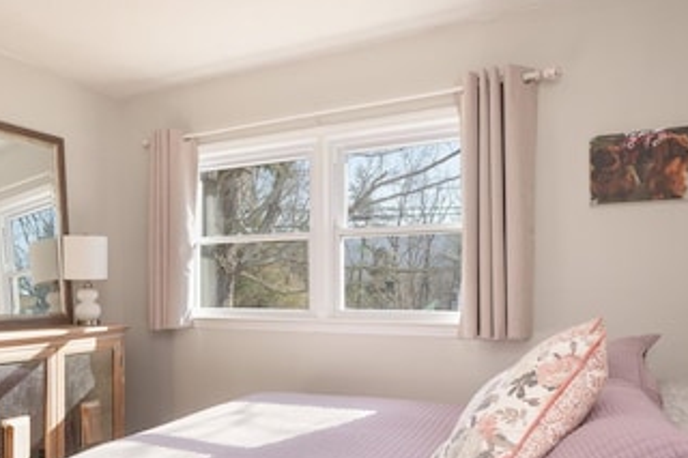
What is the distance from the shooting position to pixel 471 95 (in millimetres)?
2770

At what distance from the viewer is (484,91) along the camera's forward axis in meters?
2.76

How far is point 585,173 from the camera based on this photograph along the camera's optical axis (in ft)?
8.82

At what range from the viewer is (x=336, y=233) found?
318 centimetres

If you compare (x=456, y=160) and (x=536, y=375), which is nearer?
(x=536, y=375)

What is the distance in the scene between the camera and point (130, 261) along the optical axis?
141 inches

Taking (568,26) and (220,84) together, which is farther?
(220,84)

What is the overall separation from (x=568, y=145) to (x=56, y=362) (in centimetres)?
259

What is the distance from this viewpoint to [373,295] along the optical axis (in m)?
3.09

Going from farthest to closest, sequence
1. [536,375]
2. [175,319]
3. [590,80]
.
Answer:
[175,319] → [590,80] → [536,375]

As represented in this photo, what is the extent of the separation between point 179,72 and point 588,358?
9.31 ft

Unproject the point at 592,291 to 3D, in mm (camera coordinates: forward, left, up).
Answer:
(2628, -1053, -287)

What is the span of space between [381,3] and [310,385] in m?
1.94

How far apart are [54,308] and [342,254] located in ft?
5.52

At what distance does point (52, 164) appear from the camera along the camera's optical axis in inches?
123

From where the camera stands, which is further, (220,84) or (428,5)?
(220,84)

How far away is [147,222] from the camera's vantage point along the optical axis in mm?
3488

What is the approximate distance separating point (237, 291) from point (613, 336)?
78.4 inches

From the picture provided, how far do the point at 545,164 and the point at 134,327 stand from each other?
255cm

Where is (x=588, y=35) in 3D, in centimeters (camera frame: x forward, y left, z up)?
(274, -103, 83)

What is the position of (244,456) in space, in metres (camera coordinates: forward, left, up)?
(1.56, 0.30, -0.67)

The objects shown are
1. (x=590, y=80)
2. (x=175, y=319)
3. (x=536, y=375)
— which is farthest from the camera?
(x=175, y=319)

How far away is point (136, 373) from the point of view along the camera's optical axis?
3431 millimetres
